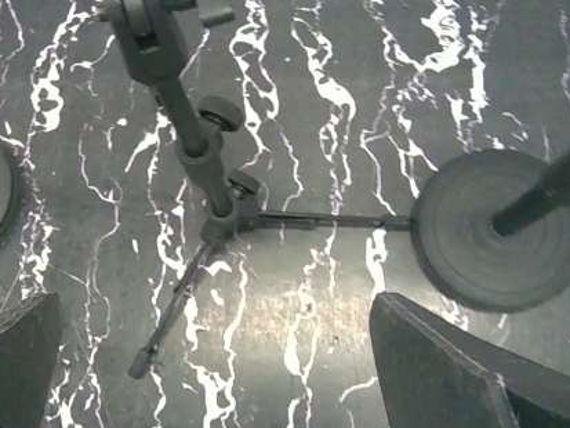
Operator: Find the depth of the spot at pixel (x=155, y=192). Give it in centimeters. Return JSON.
Robot: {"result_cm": 42.9}
Operator: In this picture, how far from the camera is the spot at pixel (x=269, y=384), in centimeters? Return JSON.
Robot: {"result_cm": 39.7}
Operator: Which one is less deep in the scene, the spot at pixel (x=496, y=327) or the spot at pixel (x=406, y=341)? Return JSON.
Robot: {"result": "spot at pixel (x=406, y=341)"}
Operator: In three-dimensional space, how far apart are the spot at pixel (x=155, y=192) and the spot at pixel (x=269, y=384), in centimeters? Return JSON.
Robot: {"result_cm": 15.7}
Operator: Let me know the depth of the spot at pixel (x=423, y=231). Give it in centimeters. Return JSON.
Robot: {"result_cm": 40.4}
